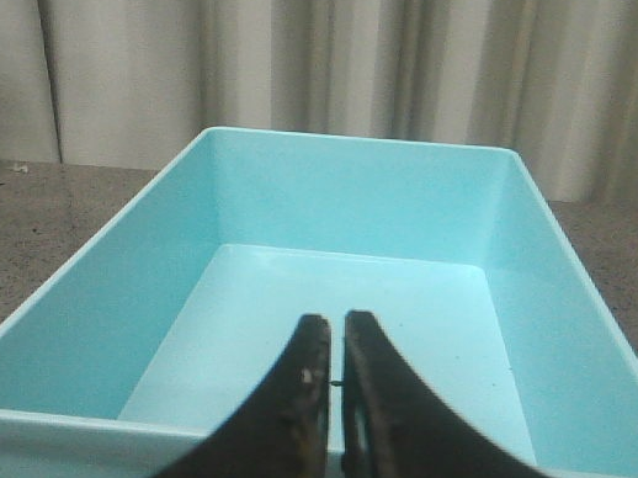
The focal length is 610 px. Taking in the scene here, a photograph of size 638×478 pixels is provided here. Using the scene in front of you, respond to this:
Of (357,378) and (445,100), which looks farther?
(445,100)

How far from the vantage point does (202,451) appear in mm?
68

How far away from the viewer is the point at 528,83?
61.9 cm

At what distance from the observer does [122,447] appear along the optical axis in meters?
0.19

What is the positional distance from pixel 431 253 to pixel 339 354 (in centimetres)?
39.0

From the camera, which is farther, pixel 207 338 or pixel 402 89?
pixel 402 89

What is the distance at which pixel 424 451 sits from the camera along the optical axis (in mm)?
67

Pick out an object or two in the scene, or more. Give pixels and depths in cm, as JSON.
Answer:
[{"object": "blue box", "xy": [89, 349], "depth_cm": 28.9}]

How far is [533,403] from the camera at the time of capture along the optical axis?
0.32 metres

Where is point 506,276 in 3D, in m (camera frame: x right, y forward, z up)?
(0.126, 0.405, -0.025)

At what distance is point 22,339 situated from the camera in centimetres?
23.8

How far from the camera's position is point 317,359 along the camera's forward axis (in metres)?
0.09

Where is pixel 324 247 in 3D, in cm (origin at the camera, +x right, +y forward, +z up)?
(0.5, 49.0, -0.6)

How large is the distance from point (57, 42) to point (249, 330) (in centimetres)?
39.1

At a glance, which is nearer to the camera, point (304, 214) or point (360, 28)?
point (304, 214)

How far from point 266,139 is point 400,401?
0.39 meters

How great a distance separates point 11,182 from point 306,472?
61.9 centimetres

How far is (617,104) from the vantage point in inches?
23.67
